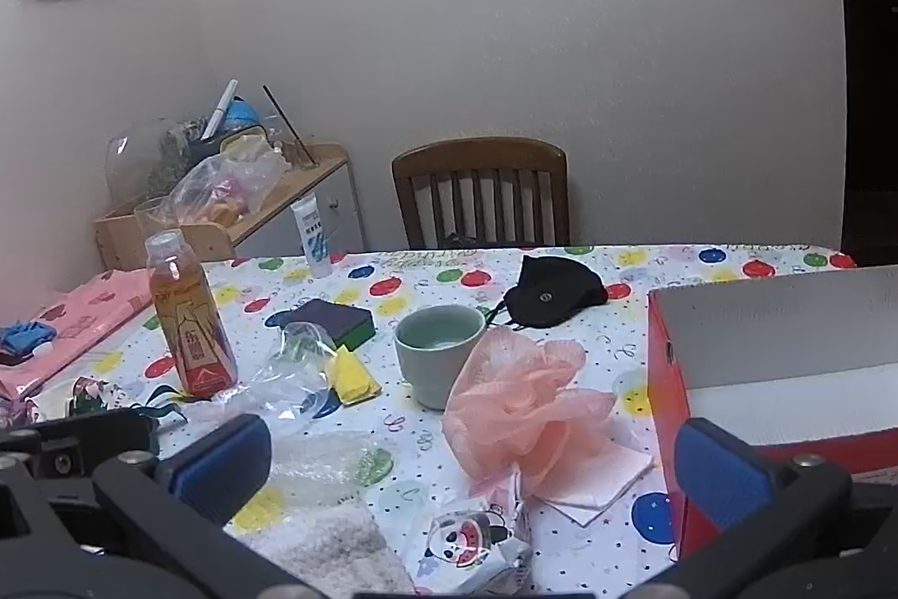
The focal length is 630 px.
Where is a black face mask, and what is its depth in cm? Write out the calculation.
Position in the image: (552, 289)
Opposite edges: (507, 291), (605, 291)
Size in the image = 605 - 507 = 98 px
Actual size ≈ 11.8 cm
Depth = focal length · actual size / size in the image = 630 · 11.8 / 98 = 75.9 cm
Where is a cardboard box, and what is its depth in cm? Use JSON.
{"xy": [868, 369], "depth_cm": 51.5}
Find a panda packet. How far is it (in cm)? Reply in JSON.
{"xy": [463, 527], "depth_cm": 40.0}
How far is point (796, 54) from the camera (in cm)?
127.6
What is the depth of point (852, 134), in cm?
265.5
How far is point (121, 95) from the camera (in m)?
1.191
